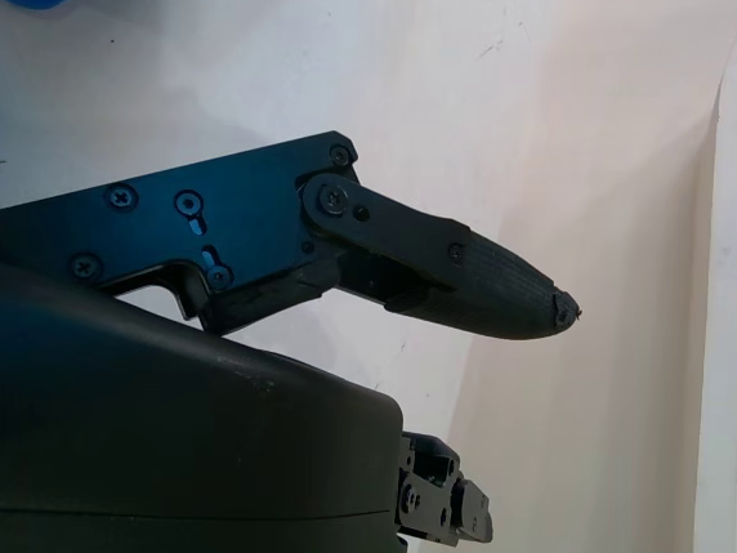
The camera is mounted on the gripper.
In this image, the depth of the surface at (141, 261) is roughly 71 millimeters.
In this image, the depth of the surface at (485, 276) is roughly 97 millimeters.
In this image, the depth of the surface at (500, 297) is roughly 98 millimeters.
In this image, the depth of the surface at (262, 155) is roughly 83 millimeters.
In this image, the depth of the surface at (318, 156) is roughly 88 millimeters.
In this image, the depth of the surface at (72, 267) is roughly 67 millimeters.
